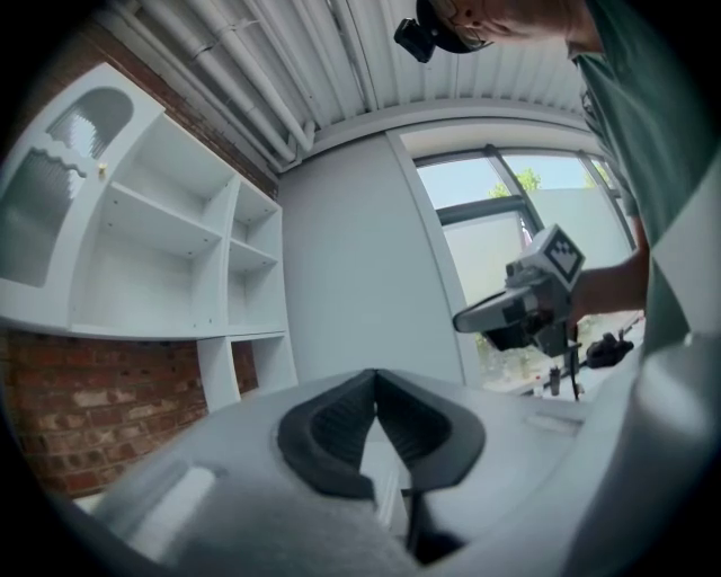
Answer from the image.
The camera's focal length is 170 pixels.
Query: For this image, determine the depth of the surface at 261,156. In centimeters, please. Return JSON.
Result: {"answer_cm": 108}
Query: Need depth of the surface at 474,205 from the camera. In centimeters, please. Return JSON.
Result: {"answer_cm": 118}
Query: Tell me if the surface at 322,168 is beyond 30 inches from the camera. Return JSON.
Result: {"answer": true}
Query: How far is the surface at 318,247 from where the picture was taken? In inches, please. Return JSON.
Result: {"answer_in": 42}
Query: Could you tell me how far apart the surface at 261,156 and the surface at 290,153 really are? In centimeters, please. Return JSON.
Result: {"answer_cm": 34}
